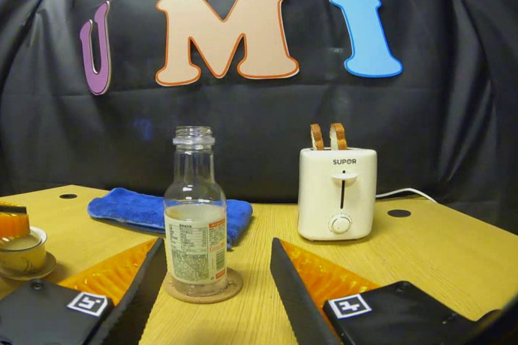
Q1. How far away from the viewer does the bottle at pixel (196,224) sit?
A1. 20.4 cm

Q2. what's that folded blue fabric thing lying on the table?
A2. it looks like a blue towel.

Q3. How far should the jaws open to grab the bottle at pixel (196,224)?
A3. 5.7 cm

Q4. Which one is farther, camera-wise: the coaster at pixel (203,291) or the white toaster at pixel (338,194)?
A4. The white toaster

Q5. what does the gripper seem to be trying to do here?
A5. grab the glass bottle

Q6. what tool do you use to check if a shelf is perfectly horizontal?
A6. a spirit level

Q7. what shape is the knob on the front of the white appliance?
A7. round

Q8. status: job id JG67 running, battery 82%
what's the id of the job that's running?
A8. JG67

